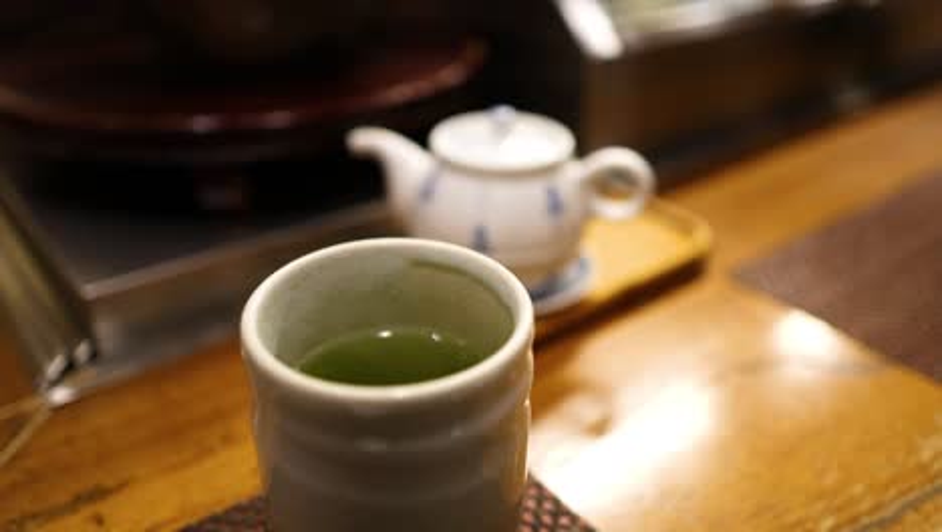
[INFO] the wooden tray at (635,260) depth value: 66.9 cm
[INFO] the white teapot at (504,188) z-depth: 58.6 cm
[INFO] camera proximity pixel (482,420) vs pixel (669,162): pixel (482,420)
